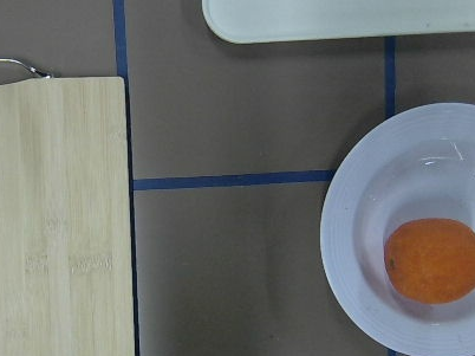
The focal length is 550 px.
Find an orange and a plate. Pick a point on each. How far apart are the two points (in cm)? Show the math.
Orange: pixel (433, 253), depth ~ 44.5 cm
Plate: pixel (456, 161), depth ~ 48.9 cm
Offset in the image plane ~ 9.1 cm
Depth offset = 48.9 - 44.5 = 4.4 cm
Straight-line distance = sqrt(offset in the image plane**2 + depth offset**2) = sqrt(9.1**2 + 4.4**2) = 10.1 cm
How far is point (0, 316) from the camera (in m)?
0.49
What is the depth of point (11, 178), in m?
0.48
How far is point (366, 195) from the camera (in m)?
0.48
